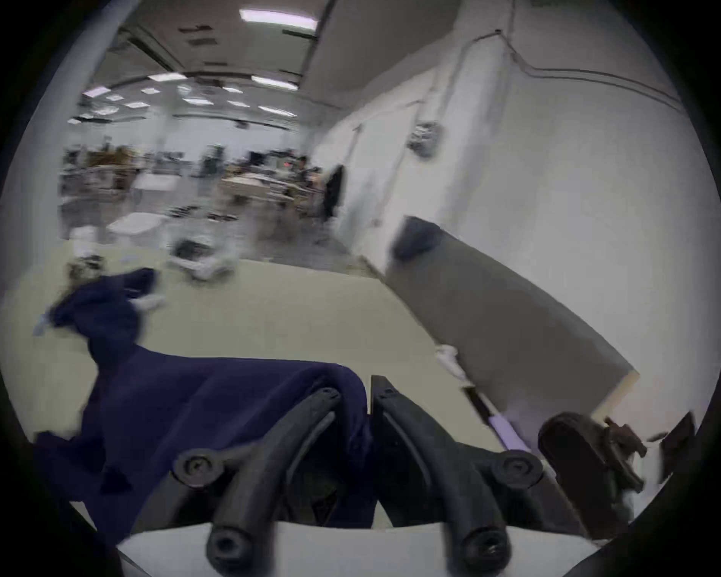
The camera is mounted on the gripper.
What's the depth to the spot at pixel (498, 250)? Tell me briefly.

Looks like 1.69 meters.

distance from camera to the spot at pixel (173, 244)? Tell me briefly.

Close to 0.63 meters.

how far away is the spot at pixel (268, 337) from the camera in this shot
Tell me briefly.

Roughly 0.53 meters from the viewpoint.

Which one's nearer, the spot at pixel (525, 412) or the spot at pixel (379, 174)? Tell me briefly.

The nearer one is the spot at pixel (525, 412).

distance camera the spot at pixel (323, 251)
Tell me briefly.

Approximately 2.92 meters.

